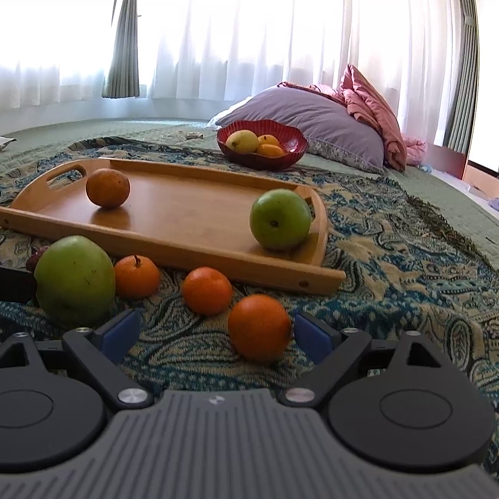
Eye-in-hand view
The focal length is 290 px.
Is the green apple narrower than a width of 3 centimetres? Answer: no
The wooden tray near column 182, row 214 is where the green apple has to end up. Which way does it move, left or right? Answer: left
Is the wooden tray near column 182, row 214 to the right of the purple pillow near column 309, row 114 or to the left of it, in the image? Answer: left
The wooden tray near column 182, row 214 stays where it is. Does the purple pillow near column 309, row 114 need to move up or down in the image to get there? Answer: down
Which way across the photo must the orange near column 107, row 188 be dragged so that it reaches the purple pillow near column 309, row 114? Answer right or left. Answer: right
depth relative to the camera, the purple pillow near column 309, row 114 vs the wooden tray near column 182, row 214: farther or closer? Answer: farther
With the purple pillow near column 309, row 114 as the destination, does the orange near column 107, row 188 travel closer to the camera or farther from the camera? Answer: farther
